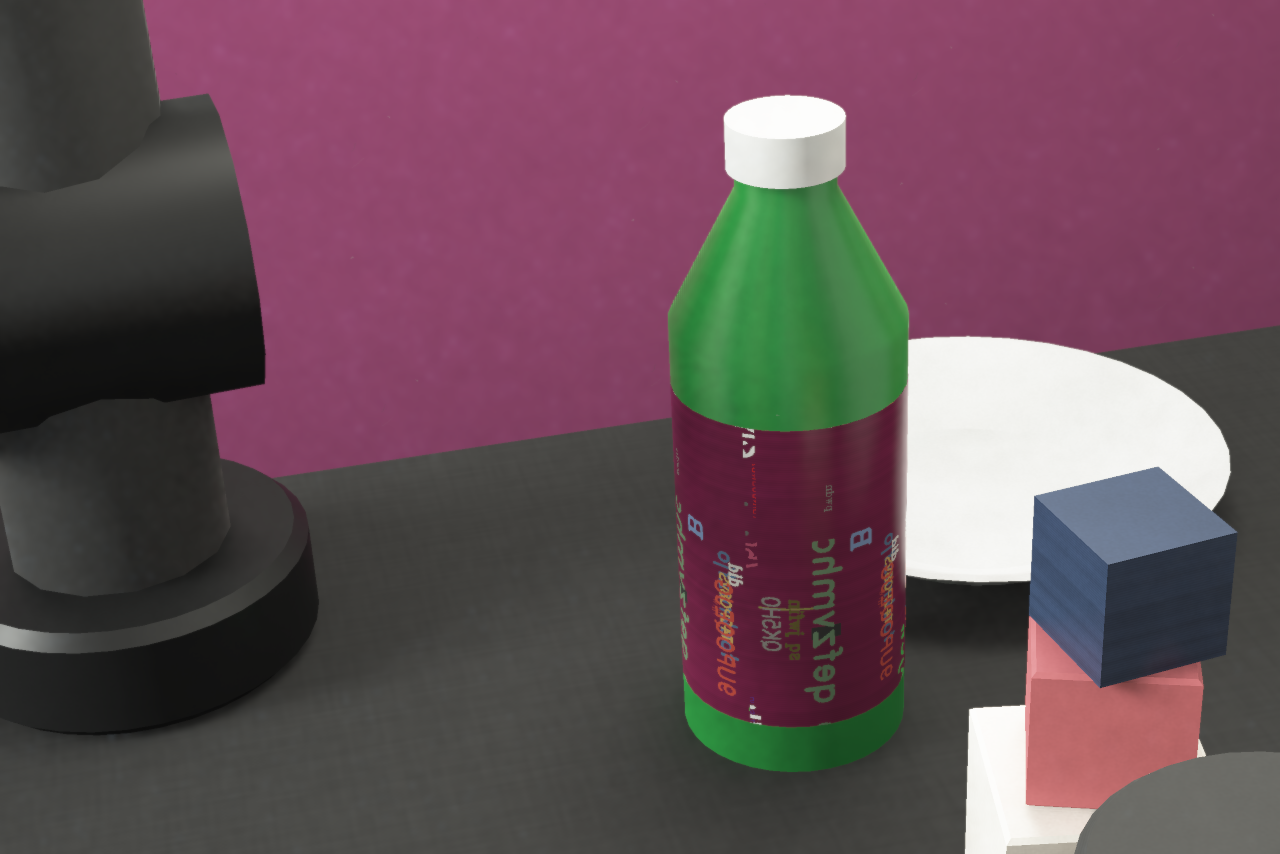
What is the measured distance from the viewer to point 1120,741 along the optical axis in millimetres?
436

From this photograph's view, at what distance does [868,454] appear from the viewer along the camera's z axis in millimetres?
567

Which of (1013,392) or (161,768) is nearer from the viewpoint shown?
(161,768)

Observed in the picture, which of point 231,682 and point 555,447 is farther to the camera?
point 555,447

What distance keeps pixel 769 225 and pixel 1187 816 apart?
23.0 cm

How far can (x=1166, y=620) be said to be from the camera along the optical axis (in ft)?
1.395

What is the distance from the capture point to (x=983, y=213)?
3.358 ft

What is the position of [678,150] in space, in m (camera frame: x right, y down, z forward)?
(0.017, -0.121, 0.974)

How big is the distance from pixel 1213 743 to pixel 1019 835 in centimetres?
18.8

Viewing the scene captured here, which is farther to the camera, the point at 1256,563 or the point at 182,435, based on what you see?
the point at 1256,563

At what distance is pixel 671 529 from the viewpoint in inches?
28.45

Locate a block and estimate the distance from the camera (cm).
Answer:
(1131, 575), 41.7 cm

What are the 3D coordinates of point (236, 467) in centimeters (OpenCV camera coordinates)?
(-12.7, 1.3, 70.0)

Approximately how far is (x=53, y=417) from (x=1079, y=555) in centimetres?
30.8

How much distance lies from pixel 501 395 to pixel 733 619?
1.424 feet

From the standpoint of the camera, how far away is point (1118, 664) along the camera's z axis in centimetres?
42.6

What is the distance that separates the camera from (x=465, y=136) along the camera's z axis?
94.8 centimetres

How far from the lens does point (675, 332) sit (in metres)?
0.567
